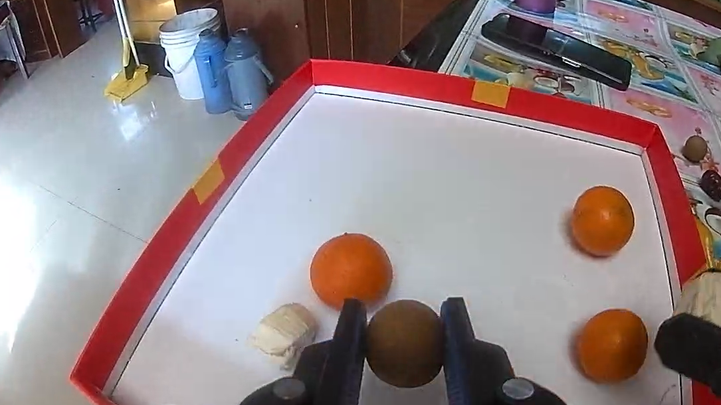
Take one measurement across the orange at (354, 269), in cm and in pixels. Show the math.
Physical size: about 3.3 cm
Edge pixels: (310, 278), (390, 262)
Size in the image = sqrt((390 - 310)^2 + (278 - 262)^2) = 82 px
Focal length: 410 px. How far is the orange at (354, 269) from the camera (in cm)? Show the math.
Depth = focal length * physical size / size in the image = 410 * 3.3 / 82 = 16.5 cm
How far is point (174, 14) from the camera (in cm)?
162.1
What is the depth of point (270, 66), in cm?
159.8
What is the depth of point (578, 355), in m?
0.158
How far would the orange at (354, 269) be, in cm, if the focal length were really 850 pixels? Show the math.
Depth = focal length * physical size / size in the image = 850 * 3.3 / 82 = 34.2 cm
